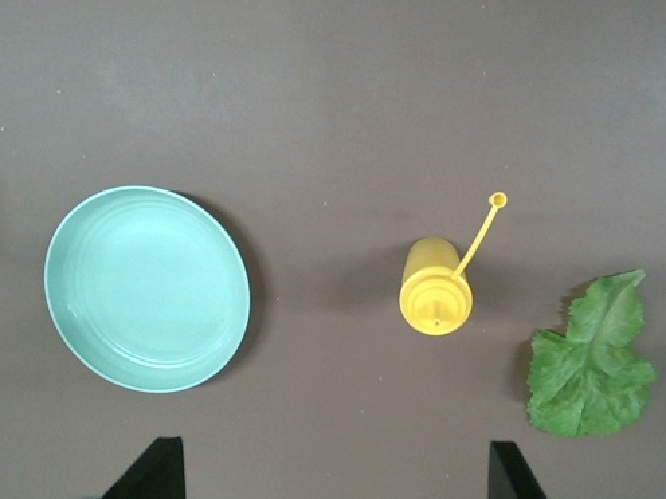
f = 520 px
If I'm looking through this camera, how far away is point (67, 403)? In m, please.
Point (67, 403) sits about 0.560 m away.
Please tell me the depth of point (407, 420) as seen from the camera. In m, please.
Its depth is about 0.503 m.
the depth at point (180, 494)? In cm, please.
Looks like 14.9 cm.
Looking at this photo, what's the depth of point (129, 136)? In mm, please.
It's roughly 499 mm from the lens.
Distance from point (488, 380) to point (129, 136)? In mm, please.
407 mm or so.
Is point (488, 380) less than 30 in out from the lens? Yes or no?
Yes
